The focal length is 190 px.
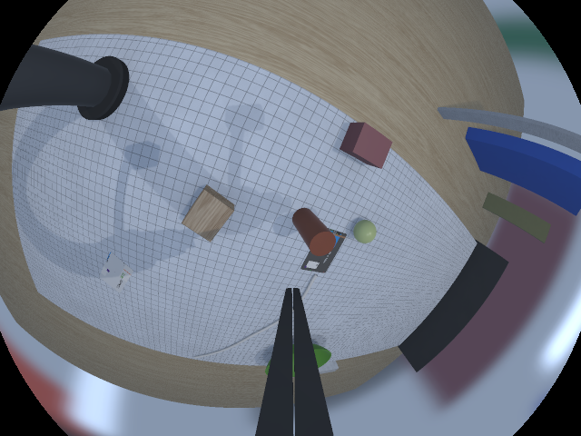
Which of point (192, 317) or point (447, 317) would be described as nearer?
point (192, 317)

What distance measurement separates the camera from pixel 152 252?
246mm

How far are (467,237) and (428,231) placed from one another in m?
0.335

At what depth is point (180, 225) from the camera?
0.800 ft

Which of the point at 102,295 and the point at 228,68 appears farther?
the point at 102,295

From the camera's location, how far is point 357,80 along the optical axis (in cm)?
83.5

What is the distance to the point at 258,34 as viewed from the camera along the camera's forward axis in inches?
24.72

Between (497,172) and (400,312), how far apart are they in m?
2.096

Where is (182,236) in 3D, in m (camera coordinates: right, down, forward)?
(-0.158, 0.027, 0.251)

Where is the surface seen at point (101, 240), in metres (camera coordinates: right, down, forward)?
(-0.313, 0.037, 0.210)

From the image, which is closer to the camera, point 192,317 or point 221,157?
point 221,157

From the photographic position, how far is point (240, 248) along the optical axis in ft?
0.928

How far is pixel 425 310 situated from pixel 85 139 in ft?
3.717

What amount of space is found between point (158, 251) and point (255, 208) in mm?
169

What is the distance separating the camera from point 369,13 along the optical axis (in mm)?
639

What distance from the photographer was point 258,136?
22.6cm

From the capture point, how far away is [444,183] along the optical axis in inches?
52.21

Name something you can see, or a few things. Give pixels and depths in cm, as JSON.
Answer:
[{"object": "block", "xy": [208, 213], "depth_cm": 22.3}, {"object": "ball", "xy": [364, 232], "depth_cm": 29.0}, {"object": "cylinder", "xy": [313, 232], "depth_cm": 22.2}, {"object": "card", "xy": [324, 261], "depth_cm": 33.5}]
